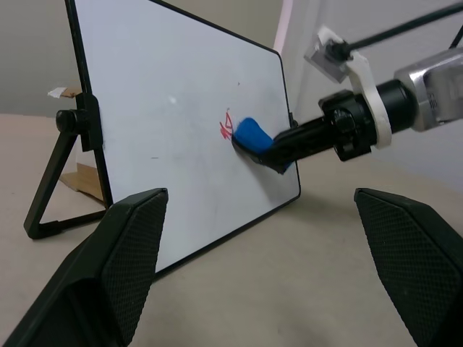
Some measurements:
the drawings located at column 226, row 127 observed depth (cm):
26.6
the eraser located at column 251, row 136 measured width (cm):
3.6
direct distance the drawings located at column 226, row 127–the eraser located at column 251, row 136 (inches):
1.0
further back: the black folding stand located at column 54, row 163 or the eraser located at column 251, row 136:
eraser
